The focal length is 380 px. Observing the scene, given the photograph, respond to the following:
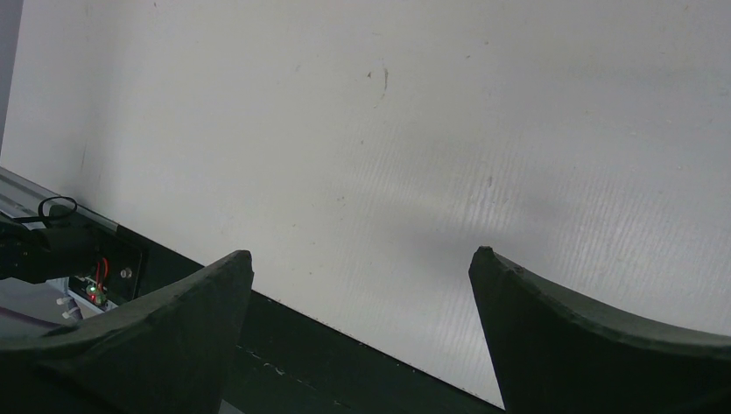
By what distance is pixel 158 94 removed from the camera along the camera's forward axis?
44.9 centimetres

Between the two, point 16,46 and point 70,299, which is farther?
point 16,46

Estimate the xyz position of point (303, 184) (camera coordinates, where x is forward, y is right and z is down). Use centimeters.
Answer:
(36.7, -6.0, -2.2)

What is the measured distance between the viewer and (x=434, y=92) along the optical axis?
1.038ft

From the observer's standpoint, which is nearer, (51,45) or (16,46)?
(51,45)

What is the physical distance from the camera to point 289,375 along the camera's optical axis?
373 millimetres

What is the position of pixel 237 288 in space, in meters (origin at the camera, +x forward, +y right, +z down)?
(0.130, -0.044, 0.028)

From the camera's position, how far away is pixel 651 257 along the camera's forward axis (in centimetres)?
25.7

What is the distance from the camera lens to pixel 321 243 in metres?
0.36

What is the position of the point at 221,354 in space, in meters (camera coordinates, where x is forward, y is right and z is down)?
(0.115, -0.044, 0.045)

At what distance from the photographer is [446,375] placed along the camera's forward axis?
1.022ft

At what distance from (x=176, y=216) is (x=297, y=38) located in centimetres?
24.3

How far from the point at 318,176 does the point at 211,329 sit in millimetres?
261

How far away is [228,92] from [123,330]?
377mm

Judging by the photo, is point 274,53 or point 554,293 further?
point 274,53

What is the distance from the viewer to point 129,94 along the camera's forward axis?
0.47 m

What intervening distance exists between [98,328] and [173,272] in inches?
15.98

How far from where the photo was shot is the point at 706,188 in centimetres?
24.5

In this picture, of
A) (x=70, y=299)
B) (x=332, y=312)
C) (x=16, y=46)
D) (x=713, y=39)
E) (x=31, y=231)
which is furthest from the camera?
(x=16, y=46)

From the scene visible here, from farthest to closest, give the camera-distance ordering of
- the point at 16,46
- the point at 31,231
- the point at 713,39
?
the point at 16,46 → the point at 31,231 → the point at 713,39

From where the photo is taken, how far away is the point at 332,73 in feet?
1.17

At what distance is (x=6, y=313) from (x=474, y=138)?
723 mm

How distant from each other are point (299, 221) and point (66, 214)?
377 mm
